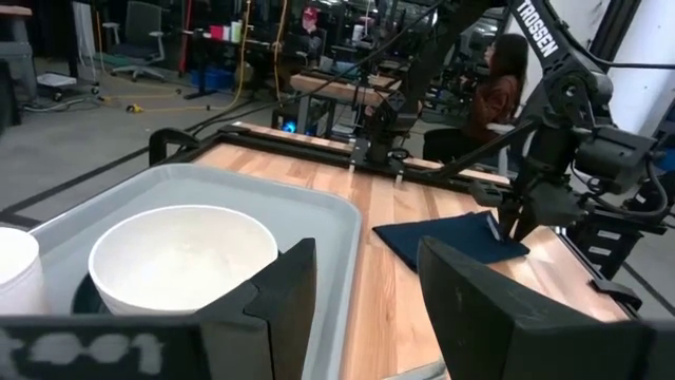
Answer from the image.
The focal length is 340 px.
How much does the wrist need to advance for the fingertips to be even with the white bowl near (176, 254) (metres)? 0.206 m ahead.
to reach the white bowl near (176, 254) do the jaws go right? no
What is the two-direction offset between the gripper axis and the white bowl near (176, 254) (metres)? Go 0.176 m to the left and 0.121 m down.
